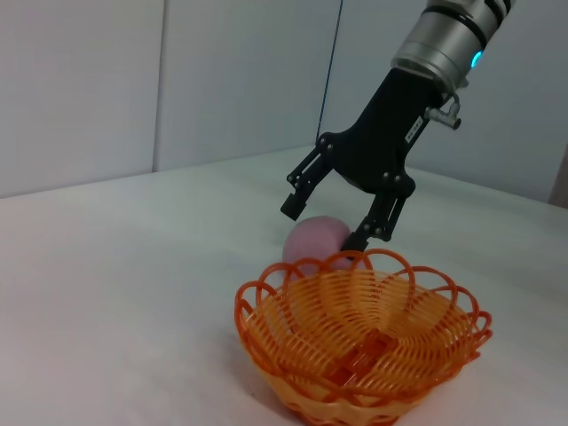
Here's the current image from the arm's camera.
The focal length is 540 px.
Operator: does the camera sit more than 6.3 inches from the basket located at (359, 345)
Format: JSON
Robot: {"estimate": true}
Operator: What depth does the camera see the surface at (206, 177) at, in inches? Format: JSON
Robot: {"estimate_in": 25.7}
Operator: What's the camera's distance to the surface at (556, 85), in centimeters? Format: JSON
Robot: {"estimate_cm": 74.3}
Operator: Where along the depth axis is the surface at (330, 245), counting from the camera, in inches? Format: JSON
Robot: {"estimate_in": 14.8}
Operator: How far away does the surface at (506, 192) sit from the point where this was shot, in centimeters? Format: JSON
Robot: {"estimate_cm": 80.7}
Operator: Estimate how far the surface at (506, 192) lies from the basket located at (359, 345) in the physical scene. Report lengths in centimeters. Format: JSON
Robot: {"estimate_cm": 57.1}
